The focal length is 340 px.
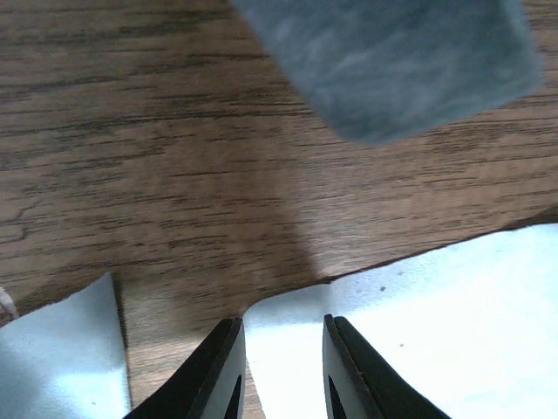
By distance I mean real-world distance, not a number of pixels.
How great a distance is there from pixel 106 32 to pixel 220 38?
0.077 feet

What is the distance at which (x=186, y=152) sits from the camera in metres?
0.081

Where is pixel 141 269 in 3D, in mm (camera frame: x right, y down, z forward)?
(-37, 15, 89)

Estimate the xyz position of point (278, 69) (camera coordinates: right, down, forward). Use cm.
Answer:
(-0.1, -3.3, 7.9)

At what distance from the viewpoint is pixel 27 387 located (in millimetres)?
86

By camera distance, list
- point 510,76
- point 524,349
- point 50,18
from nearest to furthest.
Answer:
point 50,18 → point 510,76 → point 524,349

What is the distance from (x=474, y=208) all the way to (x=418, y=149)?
2.7 centimetres

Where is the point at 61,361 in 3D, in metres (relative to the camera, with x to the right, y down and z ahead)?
(-0.057, 0.039, 0.087)

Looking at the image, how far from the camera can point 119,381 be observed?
9.6cm

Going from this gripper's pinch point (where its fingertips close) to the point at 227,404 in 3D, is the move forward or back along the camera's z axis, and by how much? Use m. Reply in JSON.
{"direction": "back", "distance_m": 0.017}

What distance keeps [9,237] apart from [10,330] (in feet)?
0.074

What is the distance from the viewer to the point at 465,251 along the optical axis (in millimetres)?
104

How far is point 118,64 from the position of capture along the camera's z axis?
0.073 m

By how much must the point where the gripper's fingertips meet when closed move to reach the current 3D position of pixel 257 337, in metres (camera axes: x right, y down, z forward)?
(-0.008, 0.003, 0.007)

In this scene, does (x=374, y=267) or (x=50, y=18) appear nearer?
(x=50, y=18)

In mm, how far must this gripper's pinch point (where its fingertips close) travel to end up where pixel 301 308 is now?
10

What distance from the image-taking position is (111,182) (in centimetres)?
8.1

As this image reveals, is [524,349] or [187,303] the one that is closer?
[187,303]

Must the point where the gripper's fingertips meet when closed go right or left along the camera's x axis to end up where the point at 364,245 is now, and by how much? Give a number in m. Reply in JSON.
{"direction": "right", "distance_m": 0.023}

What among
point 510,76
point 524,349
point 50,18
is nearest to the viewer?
point 50,18

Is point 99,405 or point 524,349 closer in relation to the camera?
point 99,405

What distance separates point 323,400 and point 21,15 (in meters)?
0.131

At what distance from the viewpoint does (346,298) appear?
103mm

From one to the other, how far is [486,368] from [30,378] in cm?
14.4

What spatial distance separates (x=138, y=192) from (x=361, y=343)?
0.063 m

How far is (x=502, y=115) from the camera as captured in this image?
9.2cm

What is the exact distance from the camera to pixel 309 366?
0.359 feet
